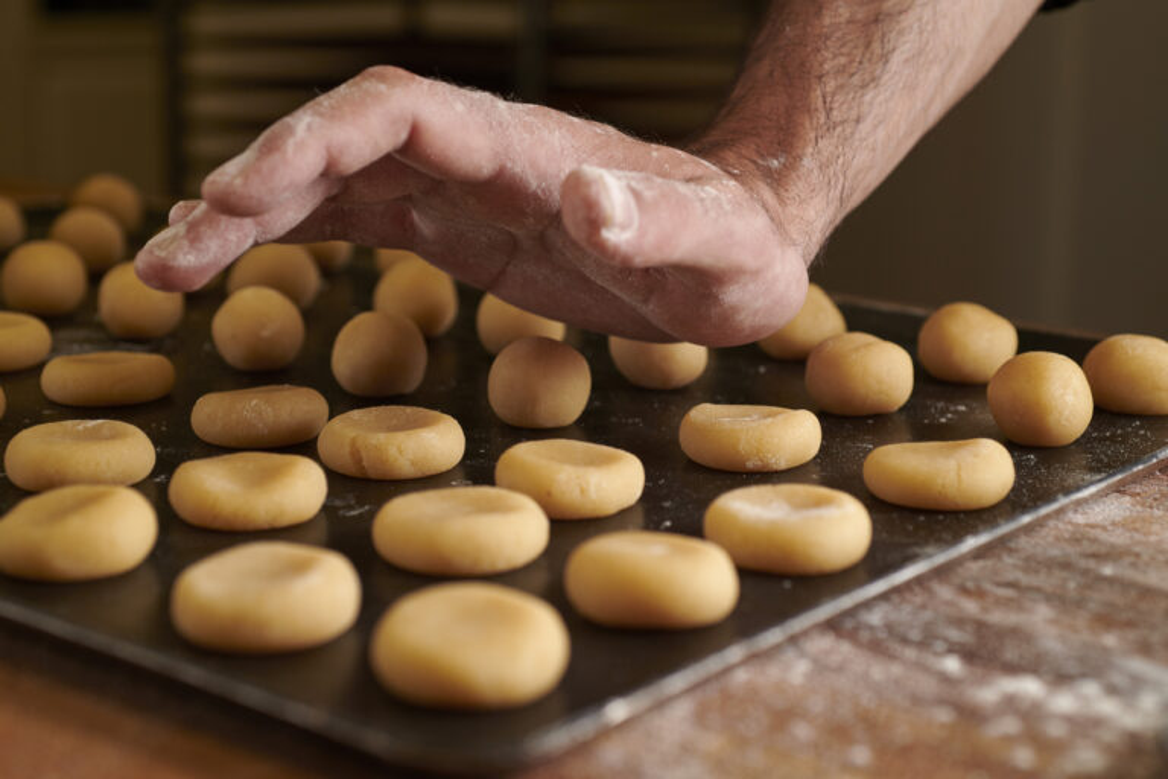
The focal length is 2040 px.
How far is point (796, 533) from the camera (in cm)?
56.8
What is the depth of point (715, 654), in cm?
51.0
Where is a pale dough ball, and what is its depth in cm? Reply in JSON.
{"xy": [470, 647], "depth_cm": 49.0}
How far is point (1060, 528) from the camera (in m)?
0.630
